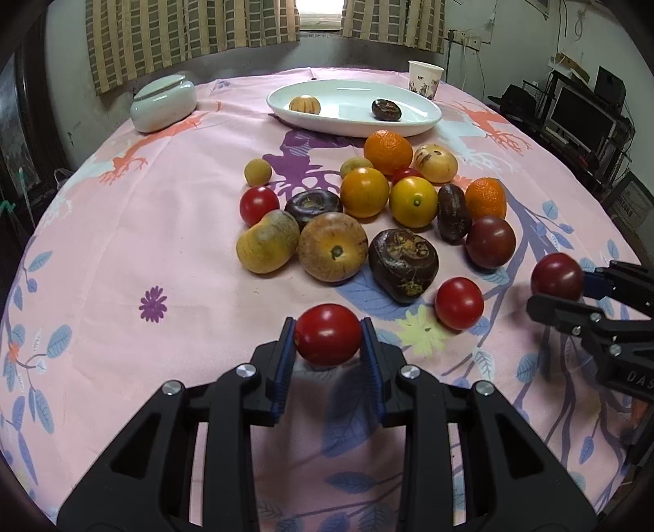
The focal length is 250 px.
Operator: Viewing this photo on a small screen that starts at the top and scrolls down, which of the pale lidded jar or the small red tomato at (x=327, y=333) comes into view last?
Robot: The small red tomato.
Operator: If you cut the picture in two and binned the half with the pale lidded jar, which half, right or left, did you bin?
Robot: Left.
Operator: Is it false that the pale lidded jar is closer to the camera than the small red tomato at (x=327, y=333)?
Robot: Yes.
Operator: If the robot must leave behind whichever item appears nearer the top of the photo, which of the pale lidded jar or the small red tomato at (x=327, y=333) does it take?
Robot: The small red tomato.
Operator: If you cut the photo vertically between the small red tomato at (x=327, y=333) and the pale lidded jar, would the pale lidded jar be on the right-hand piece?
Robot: No.
